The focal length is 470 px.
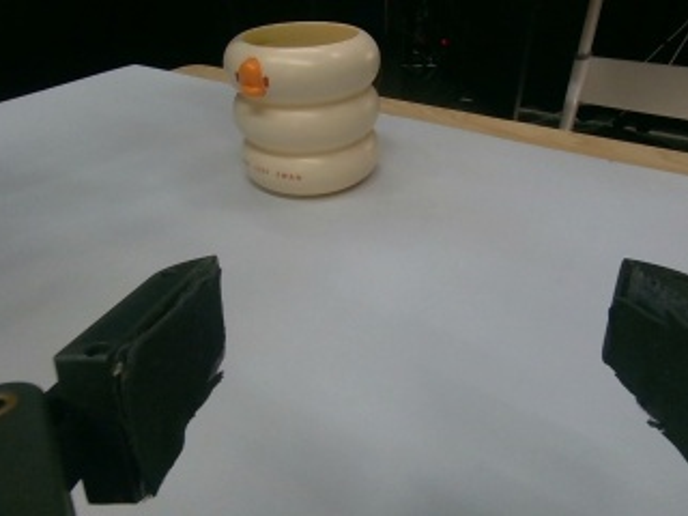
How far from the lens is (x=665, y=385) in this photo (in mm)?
74

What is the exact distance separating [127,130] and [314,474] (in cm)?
39.6

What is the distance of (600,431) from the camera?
179 mm

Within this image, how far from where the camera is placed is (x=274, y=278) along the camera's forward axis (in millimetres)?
265

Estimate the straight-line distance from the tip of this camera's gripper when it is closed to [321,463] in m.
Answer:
0.098

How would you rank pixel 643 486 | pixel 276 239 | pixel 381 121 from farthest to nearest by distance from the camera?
1. pixel 381 121
2. pixel 276 239
3. pixel 643 486

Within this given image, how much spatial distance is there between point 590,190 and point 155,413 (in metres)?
0.337

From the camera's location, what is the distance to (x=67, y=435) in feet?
0.215

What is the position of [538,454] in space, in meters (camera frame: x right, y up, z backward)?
(0.074, -0.075, -0.173)

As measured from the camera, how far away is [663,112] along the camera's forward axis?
142.3cm

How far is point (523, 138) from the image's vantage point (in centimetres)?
45.1

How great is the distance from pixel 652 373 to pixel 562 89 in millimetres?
1958

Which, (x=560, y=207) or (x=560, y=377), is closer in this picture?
(x=560, y=377)

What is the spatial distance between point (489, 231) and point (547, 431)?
0.140m

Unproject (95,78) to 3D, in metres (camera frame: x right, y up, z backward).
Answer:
(-0.310, 0.225, -0.598)

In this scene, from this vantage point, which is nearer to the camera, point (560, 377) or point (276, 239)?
point (560, 377)

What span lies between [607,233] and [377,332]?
166mm

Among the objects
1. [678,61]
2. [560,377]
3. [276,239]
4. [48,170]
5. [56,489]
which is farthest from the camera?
[678,61]

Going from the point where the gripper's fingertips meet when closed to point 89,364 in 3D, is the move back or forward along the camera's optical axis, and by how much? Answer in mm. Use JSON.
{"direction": "back", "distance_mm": 50}

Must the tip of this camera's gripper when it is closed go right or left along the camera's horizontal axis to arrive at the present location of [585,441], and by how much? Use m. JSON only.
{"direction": "right", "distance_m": 0.079}

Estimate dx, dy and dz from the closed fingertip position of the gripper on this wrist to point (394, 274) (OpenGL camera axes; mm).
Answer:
(14, -3, -150)

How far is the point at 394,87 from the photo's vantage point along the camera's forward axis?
1682mm

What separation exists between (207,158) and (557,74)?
66.18 inches

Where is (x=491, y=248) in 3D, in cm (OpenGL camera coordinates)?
(8.9, 0.6, -27.7)

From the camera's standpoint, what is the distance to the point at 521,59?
153.8cm

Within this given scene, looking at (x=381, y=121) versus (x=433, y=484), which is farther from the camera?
(x=381, y=121)

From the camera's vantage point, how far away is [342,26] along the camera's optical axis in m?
0.328
